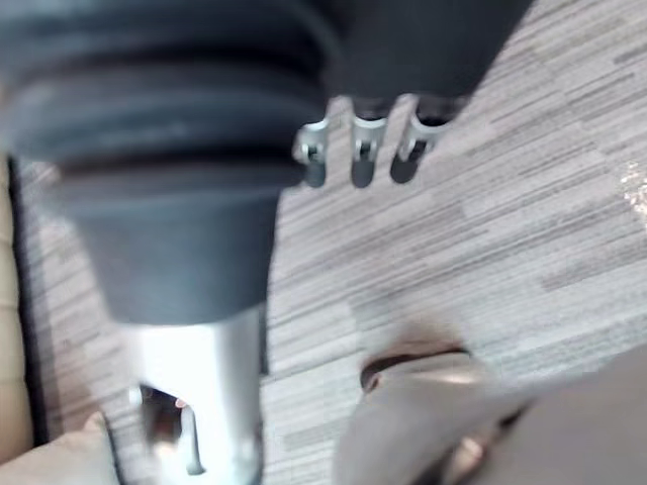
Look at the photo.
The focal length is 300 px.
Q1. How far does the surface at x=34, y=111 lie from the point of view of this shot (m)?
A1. 0.064 metres.

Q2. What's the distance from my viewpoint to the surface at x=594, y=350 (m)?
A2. 0.442 metres.

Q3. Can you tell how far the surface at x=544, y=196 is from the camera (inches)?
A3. 19.2 inches.

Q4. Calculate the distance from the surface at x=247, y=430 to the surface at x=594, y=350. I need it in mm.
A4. 542 millimetres.

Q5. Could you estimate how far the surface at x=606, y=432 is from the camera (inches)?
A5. 4.2 inches.

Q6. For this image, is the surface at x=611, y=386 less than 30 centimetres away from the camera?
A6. Yes.

